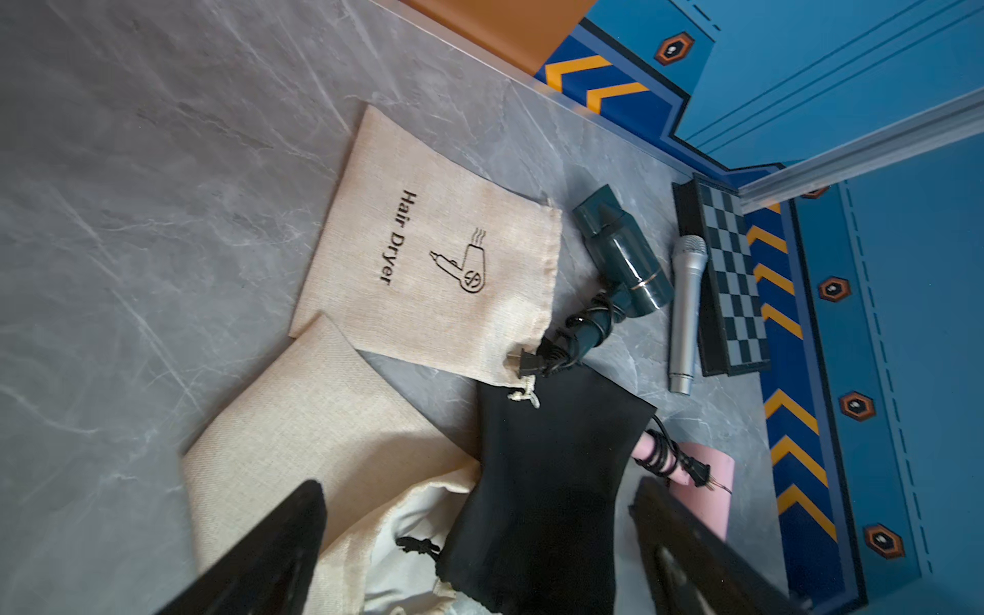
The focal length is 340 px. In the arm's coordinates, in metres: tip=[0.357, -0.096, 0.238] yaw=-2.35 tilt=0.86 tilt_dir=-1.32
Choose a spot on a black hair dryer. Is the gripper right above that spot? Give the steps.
Black hair dryer: pixel (623, 256)
Where the gripper would land: (344, 427)
Gap right in the picture ≈ 0.302 m
Gap up in the picture ≈ 0.177 m
Picture right, in the arm's axes = (cos(yaw), sin(yaw)) = (cos(-2.35), sin(-2.35)) = (-0.703, -0.711)
Picture up, in the arm's axes = (-sin(yaw), cos(yaw)) = (0.711, -0.703)
Move = gap right · picture right + gap up · picture up = 0.302 · (-0.703, -0.711) + 0.177 · (0.711, -0.703) = (-0.086, -0.339) m
New position = tip + move = (0.357, -0.096) + (-0.086, -0.339) = (0.271, -0.435) m
Distance to move = √((-0.086)² + (-0.339)²) = 0.350 m
Lined up (within 0.02 m)? 0.350 ≥ 0.02, so no
